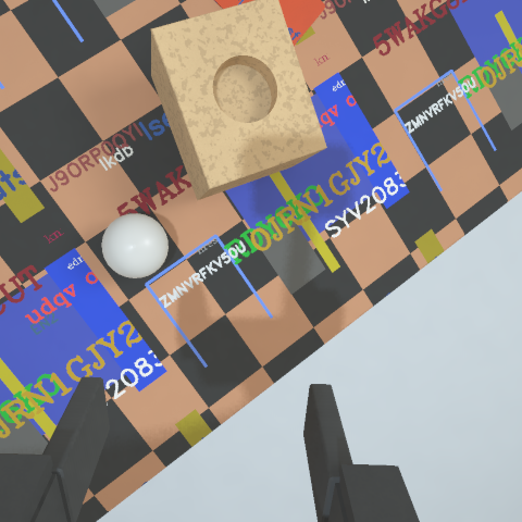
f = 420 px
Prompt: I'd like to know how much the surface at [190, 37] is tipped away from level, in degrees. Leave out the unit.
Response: 0

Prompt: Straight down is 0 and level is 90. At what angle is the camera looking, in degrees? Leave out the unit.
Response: 15

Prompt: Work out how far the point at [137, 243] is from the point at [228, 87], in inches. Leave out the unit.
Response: 4

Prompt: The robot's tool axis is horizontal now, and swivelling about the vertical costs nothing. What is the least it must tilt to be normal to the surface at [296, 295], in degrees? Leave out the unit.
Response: 90

